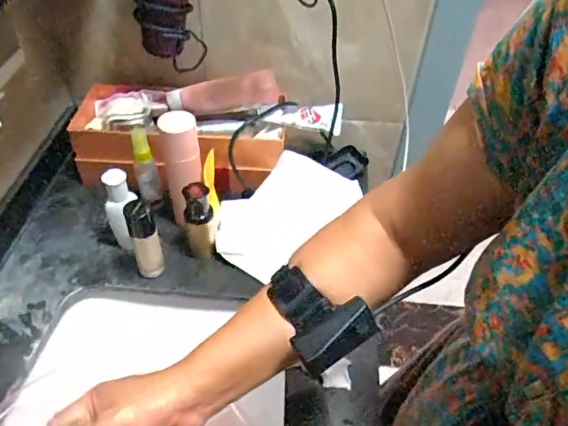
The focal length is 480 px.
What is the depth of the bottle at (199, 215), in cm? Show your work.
Endpoints: (197, 181), (204, 259)
Physical span ~ 10.4 cm
Span in pixels = sqrt((204 - 197)**2 + (259 - 181)**2) = 78 px
Distance from the camera = focal length * physical span / span in pixels = 480 * 10.4 / 78 = 64.0 cm
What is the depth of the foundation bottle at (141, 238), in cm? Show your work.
Endpoints: (134, 200), (155, 277)
Physical span ~ 10.3 cm
Span in pixels = sqrt((155 - 134)**2 + (277 - 200)**2) = 80 px
Distance from the camera = focal length * physical span / span in pixels = 480 * 10.3 / 80 = 61.8 cm
